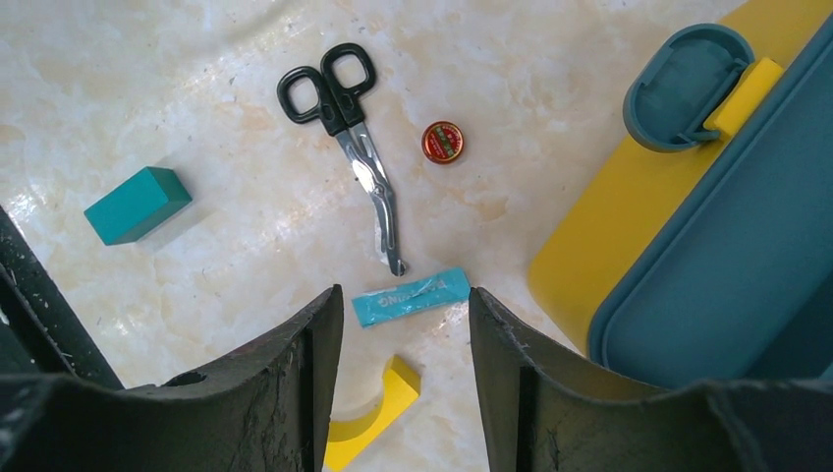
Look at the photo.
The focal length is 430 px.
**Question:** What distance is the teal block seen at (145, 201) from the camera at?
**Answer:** Roughly 9.9 in.

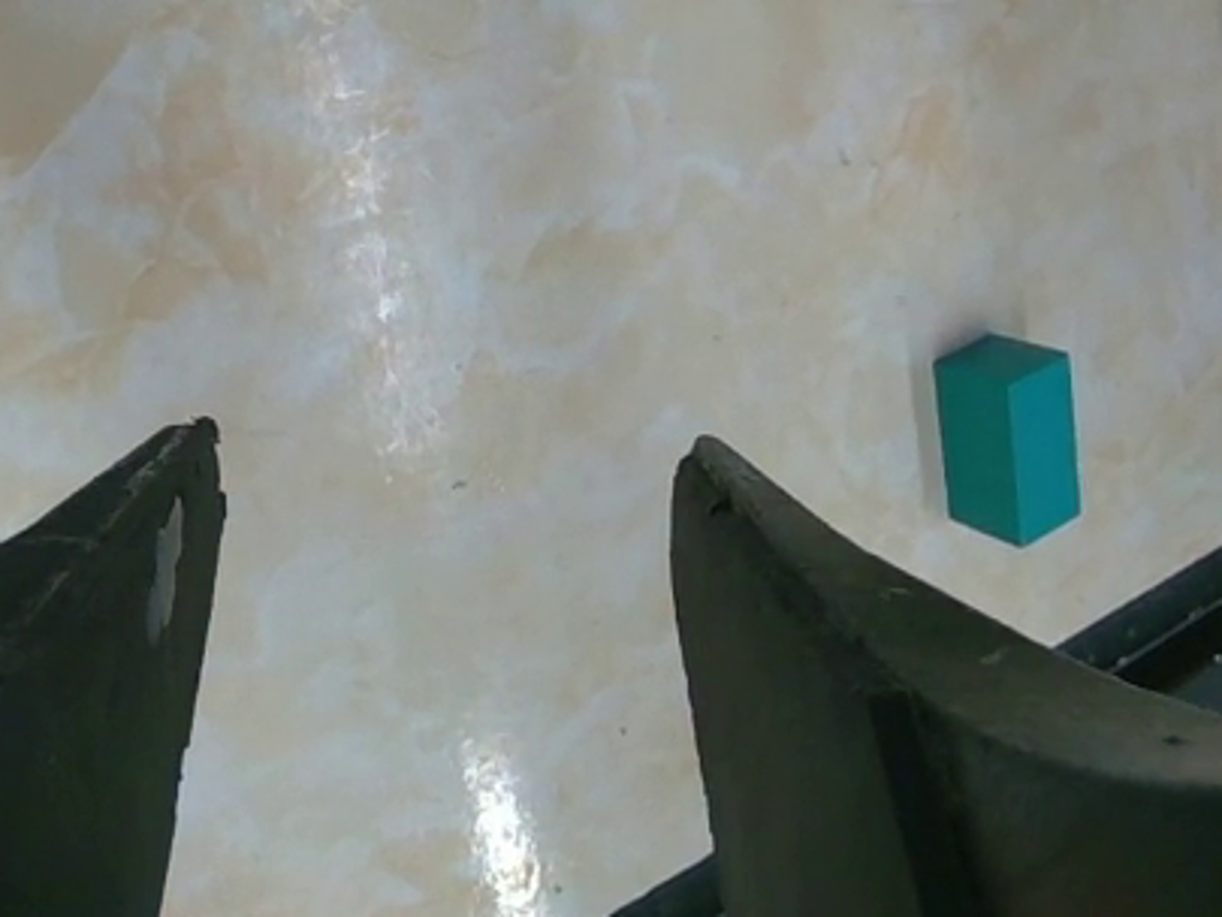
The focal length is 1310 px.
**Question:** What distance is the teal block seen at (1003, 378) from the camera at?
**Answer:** Roughly 13.5 in.

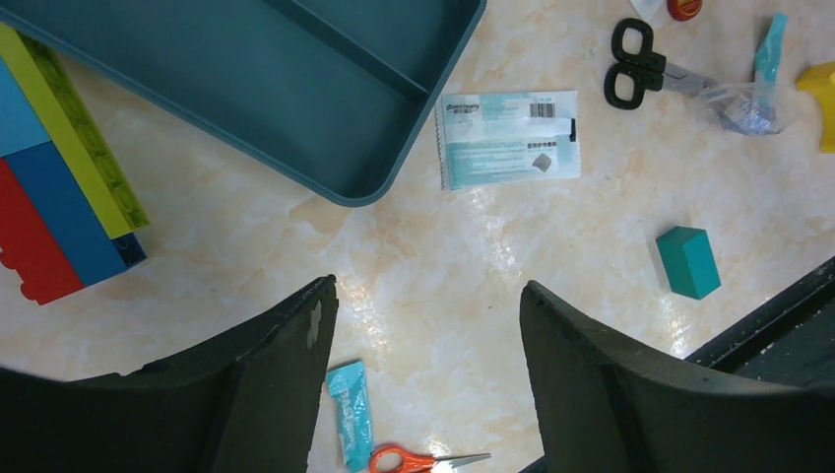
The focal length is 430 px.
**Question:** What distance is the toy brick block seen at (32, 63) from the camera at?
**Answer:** Roughly 7.0 in.

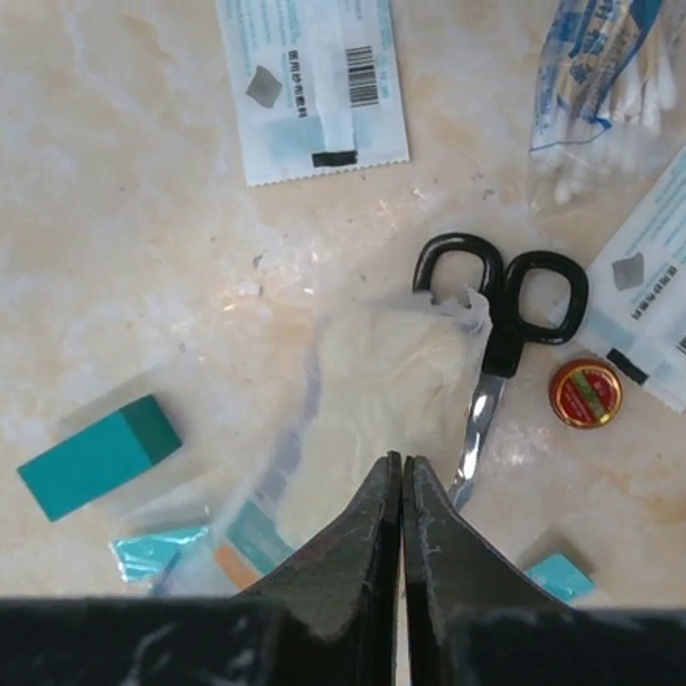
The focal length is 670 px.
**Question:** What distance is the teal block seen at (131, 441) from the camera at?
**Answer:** Roughly 9.6 in.

